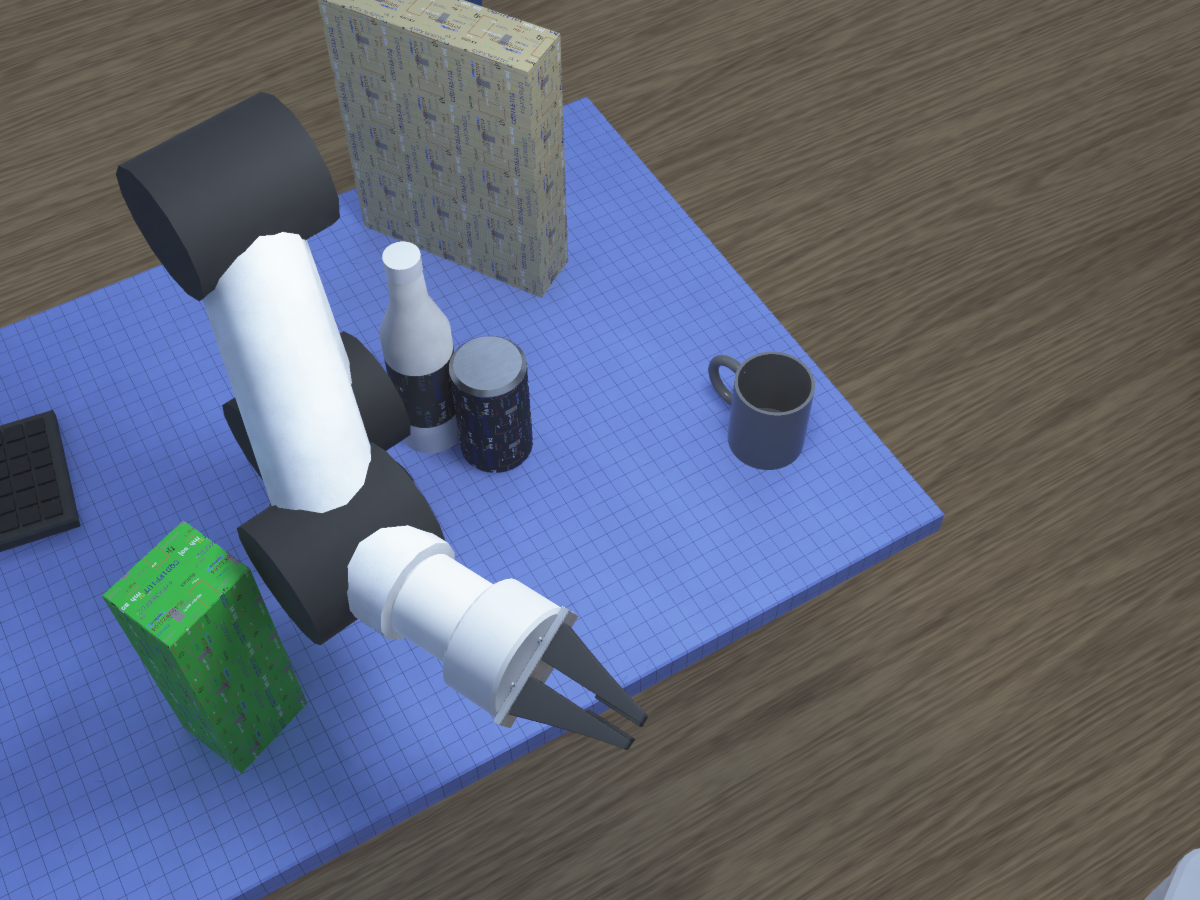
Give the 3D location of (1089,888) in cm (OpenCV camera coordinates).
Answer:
(66.5, 59.6, 187.9)

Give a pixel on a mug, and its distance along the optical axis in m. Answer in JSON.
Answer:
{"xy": [769, 393], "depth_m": 1.266}

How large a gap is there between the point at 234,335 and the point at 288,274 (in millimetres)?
53

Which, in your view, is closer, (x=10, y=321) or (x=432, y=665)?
(x=432, y=665)

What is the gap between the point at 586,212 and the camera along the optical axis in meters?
1.435

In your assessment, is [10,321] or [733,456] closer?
[733,456]

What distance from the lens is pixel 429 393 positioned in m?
1.189

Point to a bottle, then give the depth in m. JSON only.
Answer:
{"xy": [418, 351], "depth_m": 1.145}

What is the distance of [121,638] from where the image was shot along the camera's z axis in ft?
3.793

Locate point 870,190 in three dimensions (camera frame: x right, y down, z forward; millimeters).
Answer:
(516, -495, 2639)

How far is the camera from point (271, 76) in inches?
111.60

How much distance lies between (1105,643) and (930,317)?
66.7 centimetres

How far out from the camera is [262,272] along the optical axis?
89.9 centimetres

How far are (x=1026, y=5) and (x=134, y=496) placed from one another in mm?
2383

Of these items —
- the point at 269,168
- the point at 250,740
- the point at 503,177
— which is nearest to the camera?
the point at 269,168

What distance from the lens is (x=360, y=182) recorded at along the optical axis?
4.490 ft

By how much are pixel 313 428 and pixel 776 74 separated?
2127 mm

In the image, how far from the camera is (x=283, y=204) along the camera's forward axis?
0.896m

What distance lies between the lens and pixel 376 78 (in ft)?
4.056
